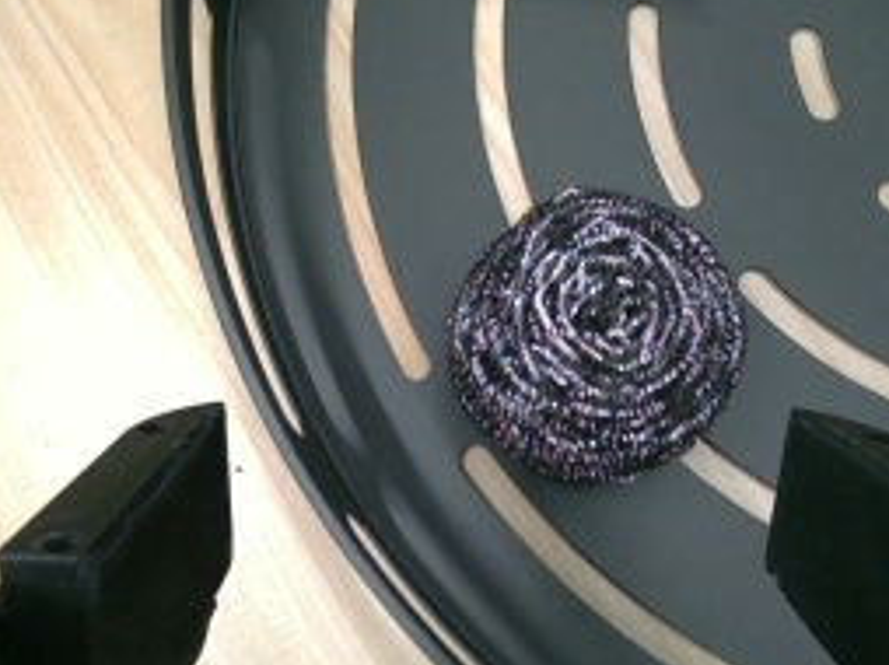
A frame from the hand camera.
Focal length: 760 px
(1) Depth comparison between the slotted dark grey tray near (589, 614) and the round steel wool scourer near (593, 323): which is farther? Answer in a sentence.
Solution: In this photo, of the slotted dark grey tray near (589, 614) and the round steel wool scourer near (593, 323), the more distant one is the slotted dark grey tray.
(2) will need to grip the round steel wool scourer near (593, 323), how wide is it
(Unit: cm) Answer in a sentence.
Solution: The breadth of the round steel wool scourer near (593, 323) is about 5.6 cm.
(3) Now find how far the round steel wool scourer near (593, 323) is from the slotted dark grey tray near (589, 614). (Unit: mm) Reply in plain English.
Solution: Straight-line distance, the slotted dark grey tray near (589, 614) to the round steel wool scourer near (593, 323): 73 mm.
